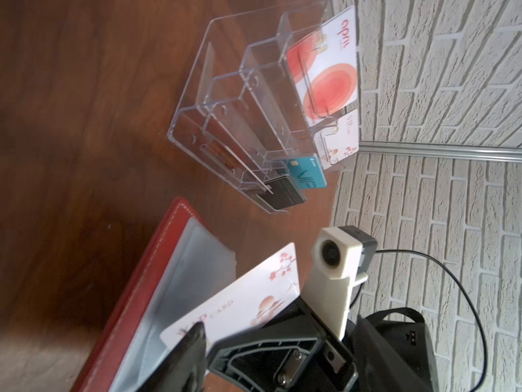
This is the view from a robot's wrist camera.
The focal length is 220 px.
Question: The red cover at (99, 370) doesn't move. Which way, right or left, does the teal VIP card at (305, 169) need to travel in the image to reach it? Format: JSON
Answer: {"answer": "left"}

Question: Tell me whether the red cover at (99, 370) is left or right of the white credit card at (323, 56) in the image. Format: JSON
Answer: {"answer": "left"}

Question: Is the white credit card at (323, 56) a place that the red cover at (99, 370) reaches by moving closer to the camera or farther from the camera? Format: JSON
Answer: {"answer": "farther"}

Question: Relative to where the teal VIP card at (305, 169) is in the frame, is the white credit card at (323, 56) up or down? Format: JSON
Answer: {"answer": "up"}

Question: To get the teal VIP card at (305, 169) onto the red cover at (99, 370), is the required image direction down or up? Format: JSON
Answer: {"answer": "down"}

